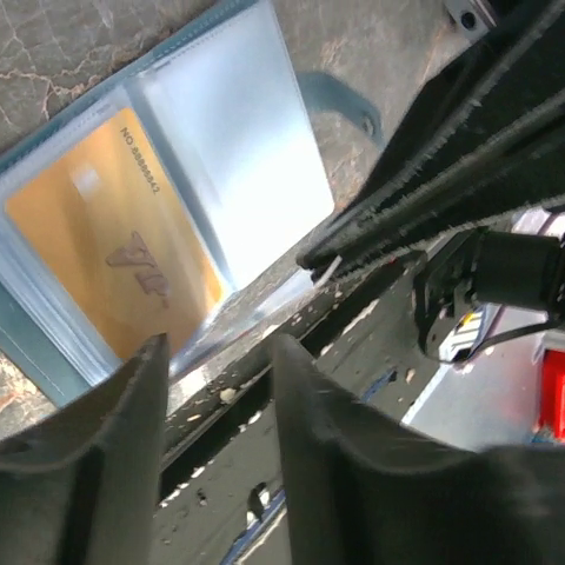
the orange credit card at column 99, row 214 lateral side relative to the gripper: Left.
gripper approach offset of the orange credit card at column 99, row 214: 4.0 centimetres.
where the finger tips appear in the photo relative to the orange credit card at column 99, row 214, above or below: Below.
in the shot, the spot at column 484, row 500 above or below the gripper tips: Below.
